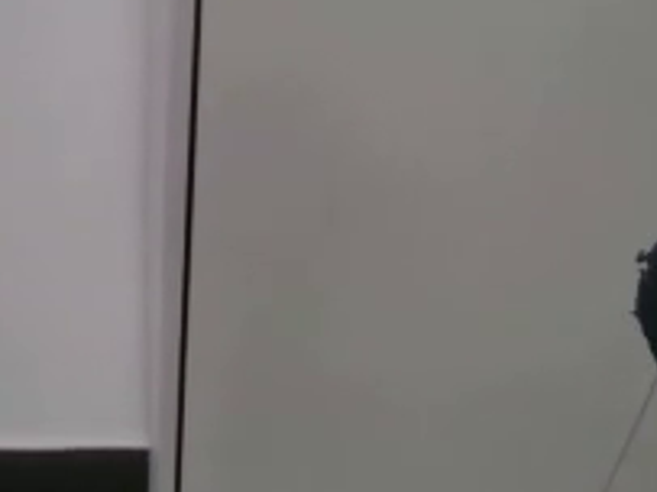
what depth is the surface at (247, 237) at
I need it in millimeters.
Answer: roughly 423 millimeters
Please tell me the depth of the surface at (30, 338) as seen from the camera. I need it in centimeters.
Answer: roughly 75.6 centimeters
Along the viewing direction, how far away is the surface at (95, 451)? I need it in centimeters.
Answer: roughly 82.9 centimeters
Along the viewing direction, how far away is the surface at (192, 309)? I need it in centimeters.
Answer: roughly 44.2 centimeters
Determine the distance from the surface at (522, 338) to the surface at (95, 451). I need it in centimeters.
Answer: roughly 45.5 centimeters
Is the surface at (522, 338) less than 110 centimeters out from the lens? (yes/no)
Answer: yes
